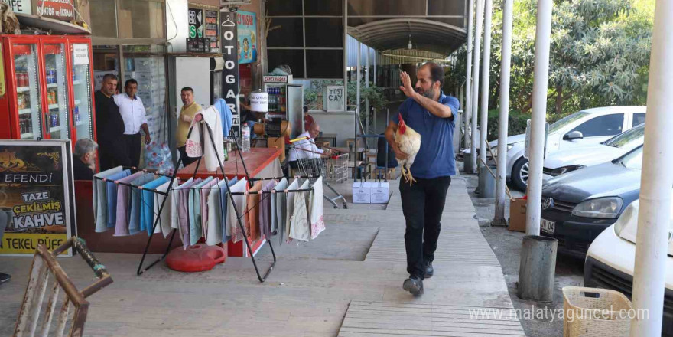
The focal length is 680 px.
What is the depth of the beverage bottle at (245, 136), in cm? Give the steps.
Opposite edges: (245, 123), (246, 152)
Real size ~ 37.8 cm
Size in pixels = sqrt((246 - 245)**2 + (152 - 123)**2) = 29 px
Distance = focal length * real size / size in pixels = 680 * 37.8 / 29 = 886.3 cm
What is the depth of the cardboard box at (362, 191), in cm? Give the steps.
Opposite edges: (361, 181), (361, 203)
Real size ~ 33.5 cm
Size in pixels = 203 - 181 = 22 px
Distance = focal length * real size / size in pixels = 680 * 33.5 / 22 = 1035.5 cm
